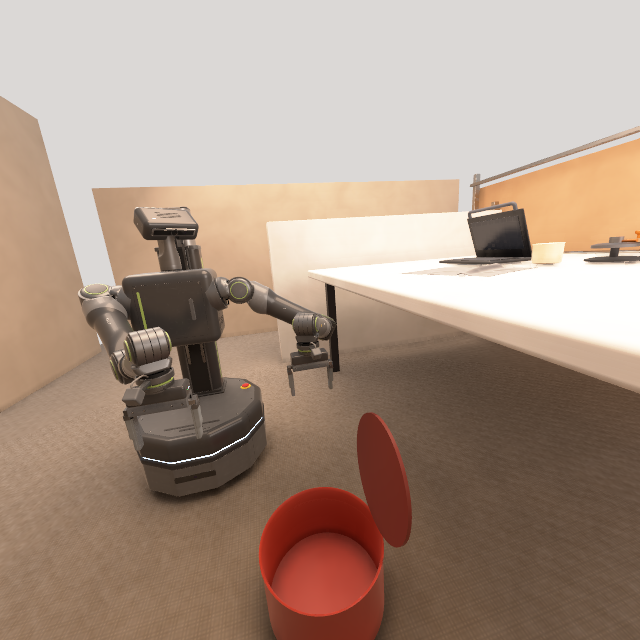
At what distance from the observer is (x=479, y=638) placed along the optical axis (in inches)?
23.81

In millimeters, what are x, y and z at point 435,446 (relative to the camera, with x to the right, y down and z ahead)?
(500, 548, 1190)

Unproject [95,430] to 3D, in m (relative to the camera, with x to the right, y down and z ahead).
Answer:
(-1.231, 0.606, 1.507)

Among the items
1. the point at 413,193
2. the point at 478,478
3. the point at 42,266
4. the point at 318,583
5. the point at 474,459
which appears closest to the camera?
the point at 318,583

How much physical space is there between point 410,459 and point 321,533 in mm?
468

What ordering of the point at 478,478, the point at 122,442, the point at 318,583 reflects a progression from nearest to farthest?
the point at 318,583 → the point at 478,478 → the point at 122,442

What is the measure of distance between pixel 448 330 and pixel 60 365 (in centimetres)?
343.4

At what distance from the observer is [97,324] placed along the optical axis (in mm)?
830

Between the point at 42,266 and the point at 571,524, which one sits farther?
the point at 42,266

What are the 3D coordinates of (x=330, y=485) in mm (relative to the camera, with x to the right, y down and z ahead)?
(39, 622, 1033)

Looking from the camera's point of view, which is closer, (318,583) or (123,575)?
(318,583)

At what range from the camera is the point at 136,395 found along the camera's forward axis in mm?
470

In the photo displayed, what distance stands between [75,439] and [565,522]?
2.115 meters

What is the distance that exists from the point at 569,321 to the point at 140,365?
0.689 metres

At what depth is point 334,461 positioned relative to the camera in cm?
115.0

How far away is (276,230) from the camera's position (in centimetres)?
202.6

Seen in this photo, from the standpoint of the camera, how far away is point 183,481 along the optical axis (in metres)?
0.983

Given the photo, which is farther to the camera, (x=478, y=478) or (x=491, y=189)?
(x=491, y=189)

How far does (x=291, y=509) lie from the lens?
31.34 inches

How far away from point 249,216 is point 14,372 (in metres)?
2.253

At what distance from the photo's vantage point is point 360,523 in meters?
0.786

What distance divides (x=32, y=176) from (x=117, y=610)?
316.3 centimetres

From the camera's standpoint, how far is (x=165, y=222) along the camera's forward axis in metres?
0.900
